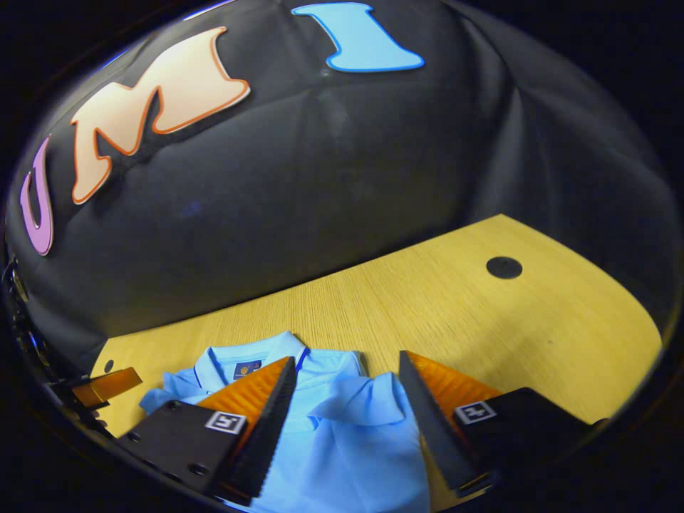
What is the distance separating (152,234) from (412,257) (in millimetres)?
410

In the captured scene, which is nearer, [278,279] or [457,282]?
[457,282]

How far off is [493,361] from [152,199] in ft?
1.547

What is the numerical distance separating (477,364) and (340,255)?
0.855 ft

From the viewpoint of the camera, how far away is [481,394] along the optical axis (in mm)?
72

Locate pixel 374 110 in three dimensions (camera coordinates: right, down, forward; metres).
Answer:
(0.046, -0.238, 0.261)

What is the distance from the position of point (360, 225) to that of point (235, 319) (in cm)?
25.7

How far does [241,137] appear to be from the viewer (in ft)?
0.772

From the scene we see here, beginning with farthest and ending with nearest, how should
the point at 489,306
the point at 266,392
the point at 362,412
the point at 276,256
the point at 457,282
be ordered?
1. the point at 276,256
2. the point at 457,282
3. the point at 489,306
4. the point at 362,412
5. the point at 266,392

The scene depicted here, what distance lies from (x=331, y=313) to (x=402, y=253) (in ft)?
0.534

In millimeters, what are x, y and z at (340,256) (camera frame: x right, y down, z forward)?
(-2, -1, 359)

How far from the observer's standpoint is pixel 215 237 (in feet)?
0.947

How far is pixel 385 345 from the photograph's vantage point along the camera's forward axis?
0.731ft

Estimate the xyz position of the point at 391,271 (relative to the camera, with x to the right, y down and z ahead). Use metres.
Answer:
(0.073, 0.025, 0.329)

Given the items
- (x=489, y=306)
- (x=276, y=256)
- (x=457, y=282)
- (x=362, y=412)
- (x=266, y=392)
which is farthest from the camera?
(x=276, y=256)

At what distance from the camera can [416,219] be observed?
365 mm

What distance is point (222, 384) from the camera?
0.203 metres

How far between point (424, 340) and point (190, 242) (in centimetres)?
33.9

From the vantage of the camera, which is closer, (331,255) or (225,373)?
(225,373)

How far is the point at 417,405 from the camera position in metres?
0.089

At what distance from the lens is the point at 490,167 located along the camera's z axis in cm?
36.8

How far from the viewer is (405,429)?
0.130 m
